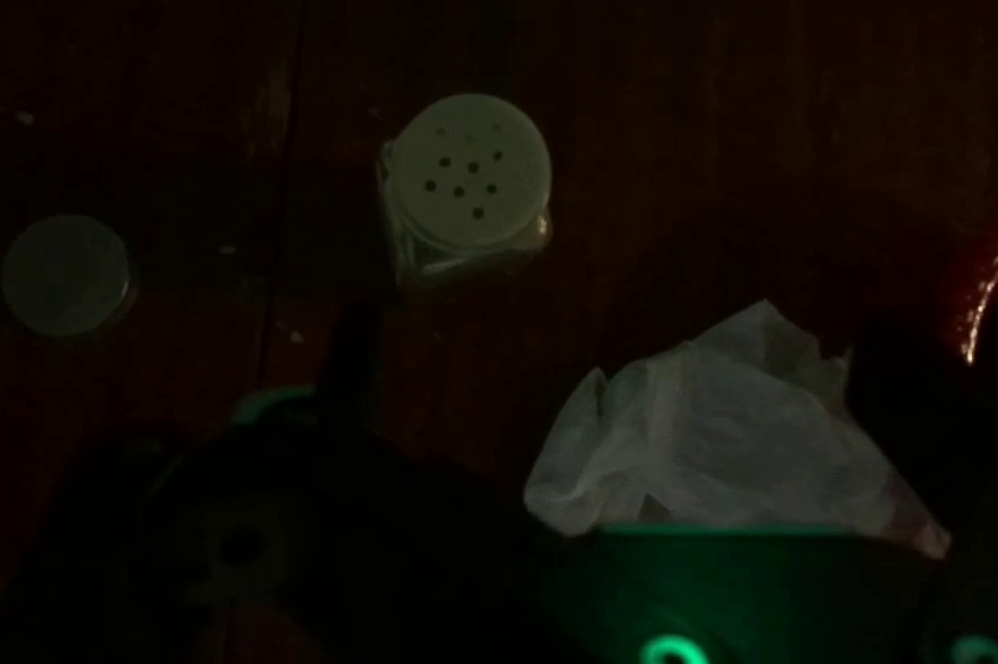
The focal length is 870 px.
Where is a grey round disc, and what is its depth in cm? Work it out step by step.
Pixel: (65, 276)
Edge pixels: (5, 300), (128, 252)
Span in pixels = √((128 - 5)² + (300 - 252)²) = 132 px
Real span ≈ 4.4 cm
Depth = focal length × real span / span in pixels = 870 × 4.4 / 132 = 29.0 cm
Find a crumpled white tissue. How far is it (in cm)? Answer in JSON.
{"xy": [729, 427], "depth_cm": 31.2}
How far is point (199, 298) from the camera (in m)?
0.31
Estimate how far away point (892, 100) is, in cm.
34.6
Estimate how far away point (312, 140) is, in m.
0.33
